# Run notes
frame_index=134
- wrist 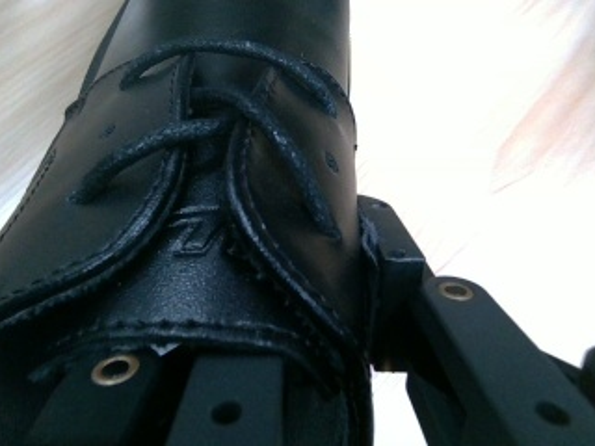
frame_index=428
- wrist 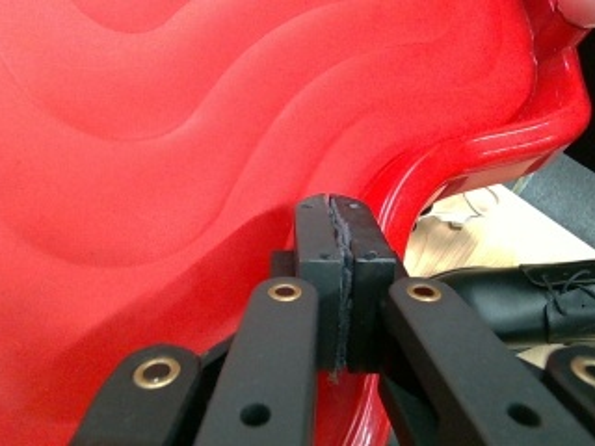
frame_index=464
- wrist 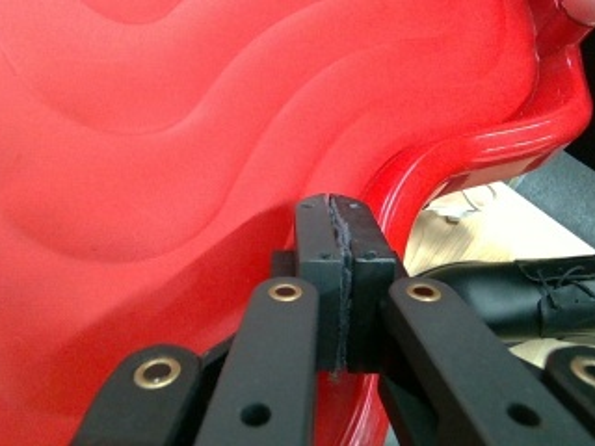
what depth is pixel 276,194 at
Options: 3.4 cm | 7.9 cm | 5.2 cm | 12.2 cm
12.2 cm
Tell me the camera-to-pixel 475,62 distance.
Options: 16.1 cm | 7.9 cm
16.1 cm
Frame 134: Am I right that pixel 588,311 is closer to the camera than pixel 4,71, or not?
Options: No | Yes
No
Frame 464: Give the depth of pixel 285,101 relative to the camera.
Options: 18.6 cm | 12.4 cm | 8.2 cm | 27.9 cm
12.4 cm
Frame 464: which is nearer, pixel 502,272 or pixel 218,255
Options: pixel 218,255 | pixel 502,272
pixel 218,255
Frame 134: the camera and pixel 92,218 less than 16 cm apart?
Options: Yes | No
Yes
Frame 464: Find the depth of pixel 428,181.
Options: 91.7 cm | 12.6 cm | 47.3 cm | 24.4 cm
12.6 cm
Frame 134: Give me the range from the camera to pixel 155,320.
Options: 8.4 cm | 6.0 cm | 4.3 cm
6.0 cm
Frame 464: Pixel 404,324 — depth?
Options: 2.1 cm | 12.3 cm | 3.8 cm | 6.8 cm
6.8 cm
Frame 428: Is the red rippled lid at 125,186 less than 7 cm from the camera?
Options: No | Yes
No
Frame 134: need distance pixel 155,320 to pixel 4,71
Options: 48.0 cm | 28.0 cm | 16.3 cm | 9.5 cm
16.3 cm
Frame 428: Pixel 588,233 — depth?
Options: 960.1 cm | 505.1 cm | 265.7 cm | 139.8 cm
139.8 cm
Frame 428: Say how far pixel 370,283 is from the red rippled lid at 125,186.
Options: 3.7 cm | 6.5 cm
6.5 cm
